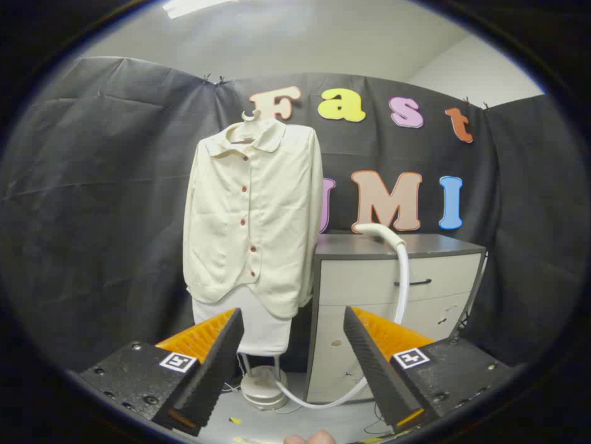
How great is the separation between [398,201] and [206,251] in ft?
2.659

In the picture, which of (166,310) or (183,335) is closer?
(183,335)

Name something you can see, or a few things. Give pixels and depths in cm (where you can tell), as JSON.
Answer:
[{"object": "dark handle", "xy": [412, 282], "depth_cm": 45.4}, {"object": "white panel", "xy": [262, 328], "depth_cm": 52.8}, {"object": "cabinet", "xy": [386, 291], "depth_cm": 47.0}, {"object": "hanger", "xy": [250, 122]}]

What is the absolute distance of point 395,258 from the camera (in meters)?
0.461

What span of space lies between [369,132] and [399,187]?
32.5 cm

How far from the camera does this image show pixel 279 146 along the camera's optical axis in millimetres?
542

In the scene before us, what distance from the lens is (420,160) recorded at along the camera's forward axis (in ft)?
2.665

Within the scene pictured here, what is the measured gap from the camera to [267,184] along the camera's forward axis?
1.774 feet

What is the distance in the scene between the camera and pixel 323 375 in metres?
0.518

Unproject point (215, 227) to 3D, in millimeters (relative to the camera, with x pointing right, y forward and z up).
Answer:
(-228, 556, -16)

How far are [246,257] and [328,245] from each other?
0.767 feet

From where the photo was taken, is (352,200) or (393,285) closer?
(393,285)

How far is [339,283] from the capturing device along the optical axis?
483mm

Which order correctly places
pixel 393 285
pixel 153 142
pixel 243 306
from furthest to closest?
1. pixel 153 142
2. pixel 243 306
3. pixel 393 285

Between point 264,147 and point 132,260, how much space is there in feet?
2.065

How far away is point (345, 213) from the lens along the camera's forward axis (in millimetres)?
883

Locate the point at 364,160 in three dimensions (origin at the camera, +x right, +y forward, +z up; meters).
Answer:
(0.307, 0.851, 0.317)

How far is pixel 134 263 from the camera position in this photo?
0.552m
